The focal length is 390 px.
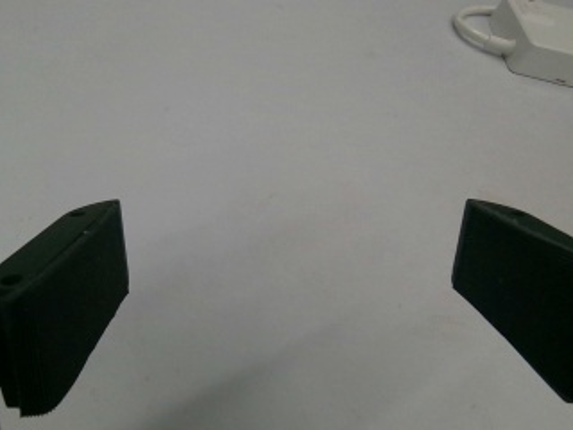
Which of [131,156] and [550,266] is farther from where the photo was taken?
[131,156]

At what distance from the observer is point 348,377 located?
150 mm

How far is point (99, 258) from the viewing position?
0.079 m

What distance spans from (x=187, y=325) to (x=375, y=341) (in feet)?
0.250

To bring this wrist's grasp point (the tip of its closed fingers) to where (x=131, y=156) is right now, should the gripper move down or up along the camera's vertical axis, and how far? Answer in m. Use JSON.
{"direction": "up", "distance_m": 0.030}

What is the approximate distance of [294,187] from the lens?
7.79 inches

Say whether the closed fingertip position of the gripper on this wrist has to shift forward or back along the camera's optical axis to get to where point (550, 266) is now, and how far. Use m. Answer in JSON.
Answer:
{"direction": "back", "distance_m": 0.033}

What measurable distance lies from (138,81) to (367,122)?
0.137 meters

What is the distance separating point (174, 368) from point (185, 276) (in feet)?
0.118

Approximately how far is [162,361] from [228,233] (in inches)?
2.37

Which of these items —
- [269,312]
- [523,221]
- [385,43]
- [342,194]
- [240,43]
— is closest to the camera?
[523,221]

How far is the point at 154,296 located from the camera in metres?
0.150

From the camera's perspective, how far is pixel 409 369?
0.157 m

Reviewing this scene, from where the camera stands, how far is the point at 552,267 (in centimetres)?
7.8

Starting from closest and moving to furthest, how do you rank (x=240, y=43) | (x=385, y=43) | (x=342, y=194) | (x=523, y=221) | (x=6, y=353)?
1. (x=6, y=353)
2. (x=523, y=221)
3. (x=342, y=194)
4. (x=240, y=43)
5. (x=385, y=43)

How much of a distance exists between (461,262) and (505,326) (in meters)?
0.018

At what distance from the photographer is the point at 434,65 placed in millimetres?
297

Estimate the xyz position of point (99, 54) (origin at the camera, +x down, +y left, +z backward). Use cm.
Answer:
(-9.5, 11.0, -22.2)

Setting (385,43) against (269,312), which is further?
(385,43)

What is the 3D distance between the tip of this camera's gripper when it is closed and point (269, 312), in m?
0.060

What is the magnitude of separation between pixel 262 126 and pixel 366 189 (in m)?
0.067

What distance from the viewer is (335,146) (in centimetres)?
22.2

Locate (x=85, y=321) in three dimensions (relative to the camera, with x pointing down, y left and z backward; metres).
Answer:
(0.021, 0.040, -0.074)

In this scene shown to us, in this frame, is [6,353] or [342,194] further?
[342,194]

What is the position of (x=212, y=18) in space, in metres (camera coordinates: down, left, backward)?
(-0.137, 0.052, -0.268)

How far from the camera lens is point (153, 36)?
243mm

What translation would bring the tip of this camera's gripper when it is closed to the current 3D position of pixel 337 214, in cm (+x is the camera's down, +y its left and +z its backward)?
(-0.2, -2.1, -8.2)
